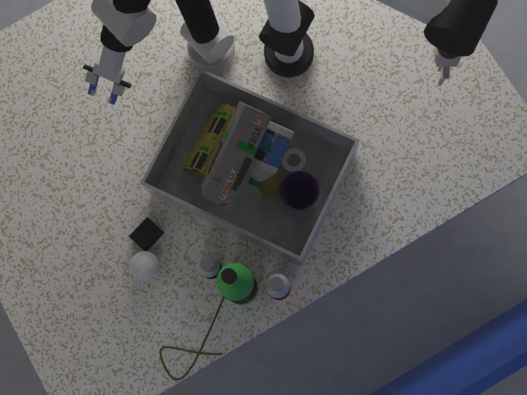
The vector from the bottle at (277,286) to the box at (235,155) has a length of 0.30 metres.
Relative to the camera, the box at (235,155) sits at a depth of 1.67 metres.
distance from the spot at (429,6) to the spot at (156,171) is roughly 0.78 metres
